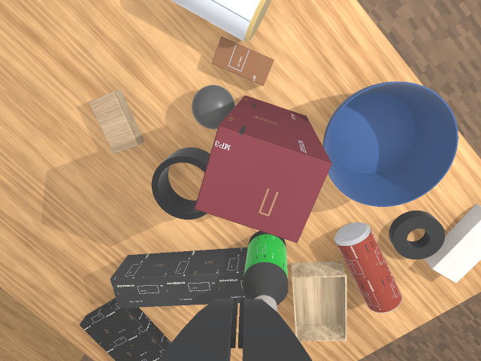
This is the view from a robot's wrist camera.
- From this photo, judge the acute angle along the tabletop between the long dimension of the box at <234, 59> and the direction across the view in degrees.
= 22
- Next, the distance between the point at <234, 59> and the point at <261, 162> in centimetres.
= 21.8
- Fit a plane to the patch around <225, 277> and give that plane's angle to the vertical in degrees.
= 90
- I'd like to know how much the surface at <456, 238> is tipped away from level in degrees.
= 89
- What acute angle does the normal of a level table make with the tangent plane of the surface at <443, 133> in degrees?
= 10
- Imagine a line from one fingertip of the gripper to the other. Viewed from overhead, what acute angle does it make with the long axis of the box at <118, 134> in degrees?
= 71
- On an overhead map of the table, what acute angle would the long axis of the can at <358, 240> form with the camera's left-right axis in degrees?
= 62
